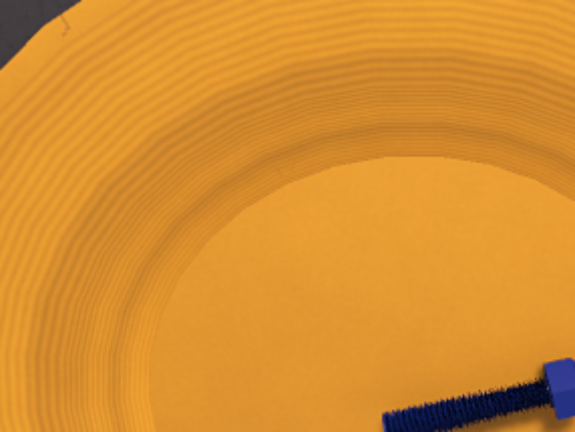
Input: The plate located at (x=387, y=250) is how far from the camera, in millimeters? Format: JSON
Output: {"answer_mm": 126}
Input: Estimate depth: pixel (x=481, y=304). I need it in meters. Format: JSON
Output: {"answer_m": 0.127}
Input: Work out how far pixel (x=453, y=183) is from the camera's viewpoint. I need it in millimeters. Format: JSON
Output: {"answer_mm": 121}
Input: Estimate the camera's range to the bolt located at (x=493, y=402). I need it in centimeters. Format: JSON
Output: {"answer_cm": 12.7}
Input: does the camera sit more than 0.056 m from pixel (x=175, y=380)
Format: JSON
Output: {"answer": true}
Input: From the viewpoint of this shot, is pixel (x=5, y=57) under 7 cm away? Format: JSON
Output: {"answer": false}
